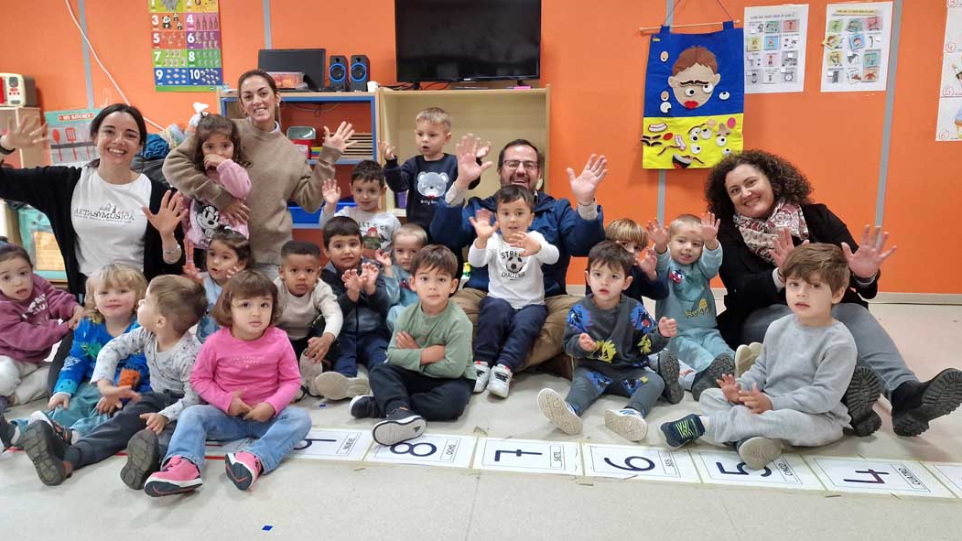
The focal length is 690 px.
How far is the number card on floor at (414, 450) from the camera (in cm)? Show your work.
Edge pixels: (372, 447), (473, 453)
True size ≈ 32.9 cm
Size in the image = √((473 - 372)² + (453 - 447)²) = 101 px
Depth = focal length × true size / size in the image = 690 × 32.9 / 101 = 224.8 cm
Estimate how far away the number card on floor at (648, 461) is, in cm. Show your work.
Edge pixels: (583, 459), (694, 466)
True size ≈ 35.0 cm
Size in the image = √((694 - 583)² + (466 - 459)²) = 111 px
Depth = focal length × true size / size in the image = 690 × 35.0 / 111 = 217.6 cm
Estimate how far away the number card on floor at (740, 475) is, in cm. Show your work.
Edge pixels: (695, 465), (813, 472)
True size ≈ 36.0 cm
Size in the image = √((813 - 695)² + (472 - 465)²) = 118 px
Depth = focal length × true size / size in the image = 690 × 36.0 / 118 = 210.5 cm
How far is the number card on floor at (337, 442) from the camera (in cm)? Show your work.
Edge pixels: (298, 442), (370, 446)
True size ≈ 24.0 cm
Size in the image = √((370 - 298)² + (446 - 442)²) = 72 px
Depth = focal length × true size / size in the image = 690 × 24.0 / 72 = 230.0 cm
